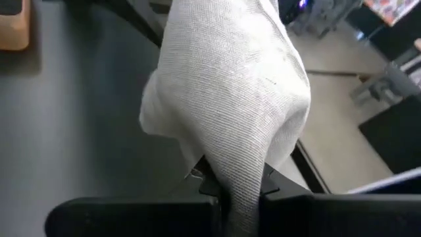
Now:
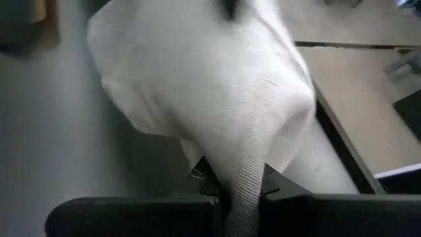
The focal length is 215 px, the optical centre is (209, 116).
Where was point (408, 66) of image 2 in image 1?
[369, 92]
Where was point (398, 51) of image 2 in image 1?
[359, 78]
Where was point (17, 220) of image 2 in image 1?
out of view
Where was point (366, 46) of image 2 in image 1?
[331, 73]
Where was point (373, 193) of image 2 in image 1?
hidden
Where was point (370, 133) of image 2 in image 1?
[339, 154]
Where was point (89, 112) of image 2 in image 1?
[65, 139]
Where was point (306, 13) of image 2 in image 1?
hidden
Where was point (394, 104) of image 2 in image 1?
[359, 126]
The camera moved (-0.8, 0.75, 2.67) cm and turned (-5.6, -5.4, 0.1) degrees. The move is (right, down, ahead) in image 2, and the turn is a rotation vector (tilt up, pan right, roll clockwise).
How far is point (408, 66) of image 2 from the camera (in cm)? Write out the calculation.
In image 1: (369, 92)
Lens distortion: small
Without the rotation = (369, 92) rotated by (5.6, 5.4, -0.1) degrees = (406, 67)
Parallax in x = 406 - 408 = -2 px, too small to triangulate
Depth: about 252.6 cm
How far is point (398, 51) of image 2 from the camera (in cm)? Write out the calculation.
In image 1: (359, 78)
Lens distortion: small
Without the rotation = (359, 78) rotated by (5.6, 5.4, -0.1) degrees = (395, 52)
Parallax in x = 395 - 398 = -3 px, too small to triangulate
Depth: about 281.7 cm
